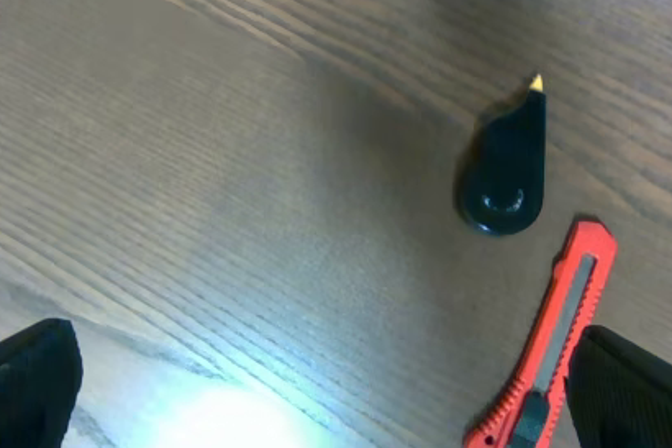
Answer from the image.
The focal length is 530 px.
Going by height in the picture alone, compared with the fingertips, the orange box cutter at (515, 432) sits lower.
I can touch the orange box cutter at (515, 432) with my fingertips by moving 102 mm right, 173 mm down and 114 mm forward.
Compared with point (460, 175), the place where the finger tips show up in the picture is lower.
